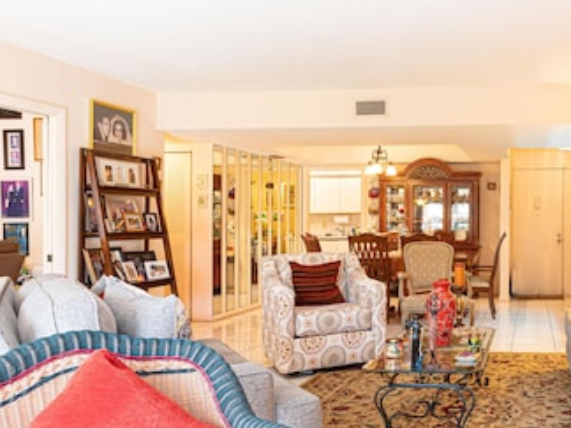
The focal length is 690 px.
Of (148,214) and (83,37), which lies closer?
(83,37)

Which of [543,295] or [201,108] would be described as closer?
[201,108]

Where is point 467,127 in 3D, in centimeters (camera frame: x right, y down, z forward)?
(175, -83, 640)

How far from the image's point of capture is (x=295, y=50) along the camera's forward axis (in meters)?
5.05

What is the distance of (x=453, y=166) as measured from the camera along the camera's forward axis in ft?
34.7

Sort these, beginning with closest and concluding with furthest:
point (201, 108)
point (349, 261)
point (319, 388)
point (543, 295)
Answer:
point (319, 388), point (349, 261), point (201, 108), point (543, 295)

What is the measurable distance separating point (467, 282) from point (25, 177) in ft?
15.3

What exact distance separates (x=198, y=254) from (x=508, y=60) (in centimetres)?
430

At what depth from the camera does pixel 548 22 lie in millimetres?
4074

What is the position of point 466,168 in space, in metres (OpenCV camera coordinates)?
(2.85, -0.72, 10.54)

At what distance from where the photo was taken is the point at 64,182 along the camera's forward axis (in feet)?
18.9

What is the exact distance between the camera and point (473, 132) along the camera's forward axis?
6.75 m

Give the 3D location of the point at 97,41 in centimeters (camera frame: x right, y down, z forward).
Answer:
(-129, -121, 499)

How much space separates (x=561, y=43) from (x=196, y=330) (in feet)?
15.4

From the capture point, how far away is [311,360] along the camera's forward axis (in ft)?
16.8

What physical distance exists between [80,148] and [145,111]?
45.3 inches

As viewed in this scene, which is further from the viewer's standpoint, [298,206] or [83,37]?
[298,206]

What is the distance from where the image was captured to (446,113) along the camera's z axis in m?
6.32

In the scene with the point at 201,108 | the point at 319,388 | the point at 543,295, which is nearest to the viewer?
the point at 319,388

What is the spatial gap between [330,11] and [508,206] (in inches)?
238

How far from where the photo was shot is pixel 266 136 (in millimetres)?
7488

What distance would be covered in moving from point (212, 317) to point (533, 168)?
5107 mm

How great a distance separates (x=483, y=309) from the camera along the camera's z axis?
8435mm
